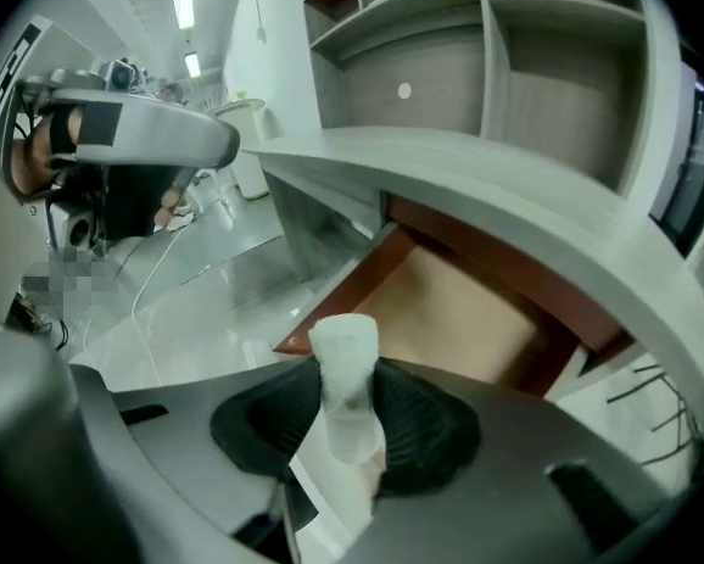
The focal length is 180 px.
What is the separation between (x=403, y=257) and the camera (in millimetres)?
210

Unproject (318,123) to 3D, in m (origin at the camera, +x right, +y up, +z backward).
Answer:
(-0.167, 0.809, -0.743)

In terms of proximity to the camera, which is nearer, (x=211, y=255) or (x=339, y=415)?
(x=339, y=415)

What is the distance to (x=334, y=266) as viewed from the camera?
0.854 meters

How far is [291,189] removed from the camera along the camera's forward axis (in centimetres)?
64.7

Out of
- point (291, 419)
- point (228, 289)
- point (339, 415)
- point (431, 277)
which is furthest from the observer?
point (228, 289)

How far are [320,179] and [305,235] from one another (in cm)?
58.4

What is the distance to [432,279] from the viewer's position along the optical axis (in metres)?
0.193

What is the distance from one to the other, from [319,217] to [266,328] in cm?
58.3

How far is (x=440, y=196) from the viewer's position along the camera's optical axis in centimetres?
7.2

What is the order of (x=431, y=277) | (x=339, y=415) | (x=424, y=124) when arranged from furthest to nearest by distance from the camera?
(x=424, y=124) → (x=431, y=277) → (x=339, y=415)

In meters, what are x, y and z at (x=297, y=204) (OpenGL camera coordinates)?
(-0.223, 0.321, -0.697)

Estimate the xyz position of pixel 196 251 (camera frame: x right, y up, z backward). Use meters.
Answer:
(-0.918, 0.170, -0.876)

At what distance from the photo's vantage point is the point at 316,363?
0.099 m

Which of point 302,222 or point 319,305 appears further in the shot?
point 302,222

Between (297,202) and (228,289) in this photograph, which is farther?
(228,289)

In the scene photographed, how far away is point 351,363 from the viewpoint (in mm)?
97

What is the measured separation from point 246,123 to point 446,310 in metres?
1.627

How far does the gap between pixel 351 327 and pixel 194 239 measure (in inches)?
55.30

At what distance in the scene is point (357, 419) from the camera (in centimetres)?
10.0

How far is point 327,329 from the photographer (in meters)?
0.096

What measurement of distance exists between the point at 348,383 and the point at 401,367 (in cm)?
3.1

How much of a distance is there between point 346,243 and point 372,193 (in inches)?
25.29
